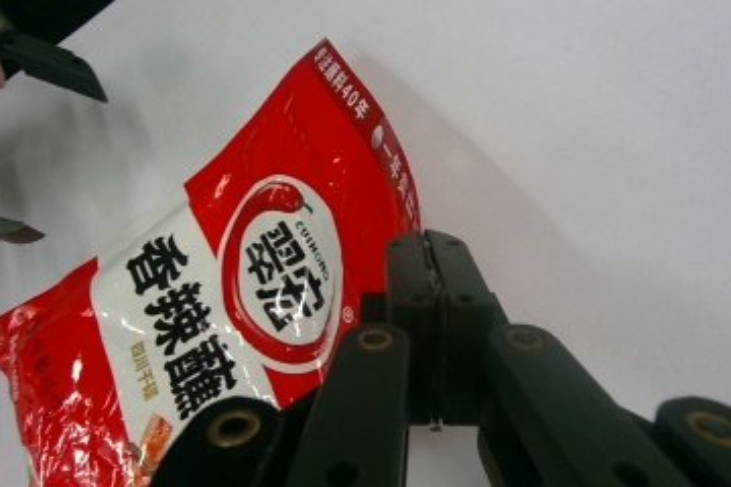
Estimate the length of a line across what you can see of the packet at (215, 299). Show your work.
Actual span ≈ 19.6 cm
Endpoints: (29, 456), (399, 146)
Apparent span = √((399 − 29)² + (456 − 146)²) = 483 px
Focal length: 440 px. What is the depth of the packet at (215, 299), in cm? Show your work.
Depth = focal length × actual span ÷ apparent span = 440 × 19.6 ÷ 483 = 17.9 cm
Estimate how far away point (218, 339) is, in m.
0.179
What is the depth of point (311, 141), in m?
0.191
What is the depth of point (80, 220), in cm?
24.2
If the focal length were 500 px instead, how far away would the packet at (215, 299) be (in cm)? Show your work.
Depth = focal length × actual span ÷ apparent span = 500 × 19.6 ÷ 483 = 20.3 cm
